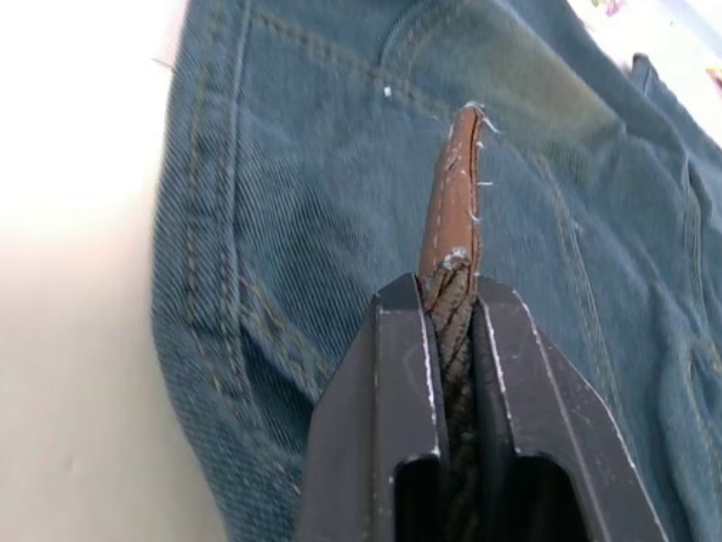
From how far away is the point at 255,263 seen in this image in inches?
4.54

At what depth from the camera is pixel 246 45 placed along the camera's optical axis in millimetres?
154

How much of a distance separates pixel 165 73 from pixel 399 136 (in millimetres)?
77

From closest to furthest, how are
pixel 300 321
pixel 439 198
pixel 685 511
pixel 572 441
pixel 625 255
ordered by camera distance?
pixel 572 441, pixel 439 198, pixel 300 321, pixel 685 511, pixel 625 255

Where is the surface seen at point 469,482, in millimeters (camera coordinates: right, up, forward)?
(13, -25, 65)

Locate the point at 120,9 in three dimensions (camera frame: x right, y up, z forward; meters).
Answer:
(-0.058, 0.063, 0.137)

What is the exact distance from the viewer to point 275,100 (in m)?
0.153

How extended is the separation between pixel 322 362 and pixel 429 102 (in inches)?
5.06

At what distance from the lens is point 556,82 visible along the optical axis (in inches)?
11.34

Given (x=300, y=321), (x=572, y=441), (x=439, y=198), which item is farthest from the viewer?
(x=300, y=321)

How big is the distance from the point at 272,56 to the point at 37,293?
0.094m

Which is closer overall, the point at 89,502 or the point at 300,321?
the point at 89,502

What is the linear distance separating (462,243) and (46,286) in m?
0.072

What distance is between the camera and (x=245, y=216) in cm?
12.0

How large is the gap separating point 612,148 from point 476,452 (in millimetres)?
266

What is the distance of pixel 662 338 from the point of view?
21.4 cm

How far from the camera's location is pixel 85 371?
0.096 m

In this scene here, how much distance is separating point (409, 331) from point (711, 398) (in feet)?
0.634

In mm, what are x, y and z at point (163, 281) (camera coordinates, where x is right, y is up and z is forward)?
(-36, -2, 105)

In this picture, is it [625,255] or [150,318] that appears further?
[625,255]

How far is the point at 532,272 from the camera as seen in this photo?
19.1cm

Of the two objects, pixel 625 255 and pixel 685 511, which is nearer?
pixel 685 511

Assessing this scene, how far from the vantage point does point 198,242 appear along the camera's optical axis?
0.363 ft
